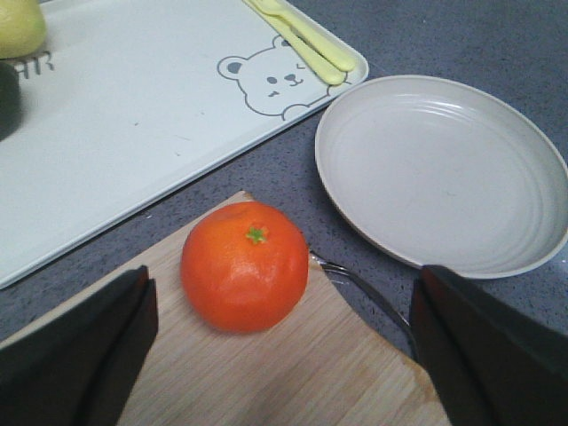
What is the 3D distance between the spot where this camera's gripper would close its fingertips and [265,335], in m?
0.144

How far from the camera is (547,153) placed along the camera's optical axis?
36.5 cm

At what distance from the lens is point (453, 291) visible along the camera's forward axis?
0.095 metres

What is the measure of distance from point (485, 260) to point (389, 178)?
91mm

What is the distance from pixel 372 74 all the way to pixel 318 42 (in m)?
0.062

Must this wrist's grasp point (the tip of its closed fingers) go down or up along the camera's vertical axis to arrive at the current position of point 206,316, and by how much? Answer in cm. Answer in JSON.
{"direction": "down", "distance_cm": 3.0}

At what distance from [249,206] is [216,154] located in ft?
0.354

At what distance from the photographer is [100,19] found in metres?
0.426

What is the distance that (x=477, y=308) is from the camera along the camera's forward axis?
0.286ft

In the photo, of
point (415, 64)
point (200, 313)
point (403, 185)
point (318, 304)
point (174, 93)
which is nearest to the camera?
point (200, 313)

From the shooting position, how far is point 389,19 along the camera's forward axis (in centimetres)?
49.3

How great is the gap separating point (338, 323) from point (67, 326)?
0.199 meters

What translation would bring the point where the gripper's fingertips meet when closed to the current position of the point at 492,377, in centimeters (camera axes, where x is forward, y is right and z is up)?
(-3.7, 3.8, 0.0)

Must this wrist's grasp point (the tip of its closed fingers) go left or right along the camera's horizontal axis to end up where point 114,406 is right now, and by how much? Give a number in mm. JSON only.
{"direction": "left", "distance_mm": 35}

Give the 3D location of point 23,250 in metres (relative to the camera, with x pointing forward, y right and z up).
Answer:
(0.277, -0.164, -0.035)

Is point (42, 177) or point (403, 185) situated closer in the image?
point (42, 177)

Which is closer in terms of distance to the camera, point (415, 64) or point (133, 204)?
point (133, 204)

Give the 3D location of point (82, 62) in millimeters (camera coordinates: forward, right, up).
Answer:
(387, -177, 116)

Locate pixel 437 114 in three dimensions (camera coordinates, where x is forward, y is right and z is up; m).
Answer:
(0.393, 0.137, 0.072)

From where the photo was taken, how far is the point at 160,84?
38.3 cm

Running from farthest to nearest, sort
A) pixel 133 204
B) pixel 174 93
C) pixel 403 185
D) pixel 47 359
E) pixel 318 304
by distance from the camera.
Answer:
pixel 174 93 → pixel 403 185 → pixel 133 204 → pixel 318 304 → pixel 47 359

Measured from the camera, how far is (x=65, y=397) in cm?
7.1

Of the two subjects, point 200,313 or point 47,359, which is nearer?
point 47,359

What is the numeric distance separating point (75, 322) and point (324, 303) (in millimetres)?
198

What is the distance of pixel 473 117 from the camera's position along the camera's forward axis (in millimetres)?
390

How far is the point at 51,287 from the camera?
0.267 meters

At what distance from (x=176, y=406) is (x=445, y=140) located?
29.7cm
